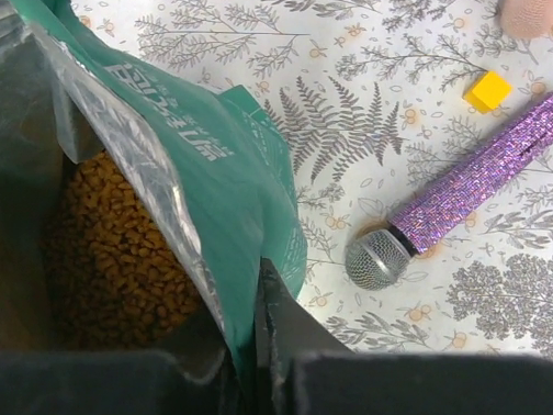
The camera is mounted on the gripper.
### What's the distance from my viewpoint to point (459, 6)? (Unit: mm) Roughly is fine.
447 mm

### What's the distance from my viewpoint to point (503, 222)? (Unit: mm) Roughly is fine.
450 mm

### What's the distance from my viewpoint to point (499, 203)? (Unit: mm) Roughly is fine.
450 mm

### What's the distance from my viewpoint to point (335, 193)? (Unit: mm) Roughly is fine.
457 mm

### What's the distance from my viewpoint to point (413, 156)? (Unit: mm) Roughly is fine.
453 mm

### What's the distance from my viewpoint to point (521, 79)? (Unit: mm) Roughly is fine.
446 mm

### Give me the depth of point (478, 89). (Unit: mm) Roughly is fine.
424 mm

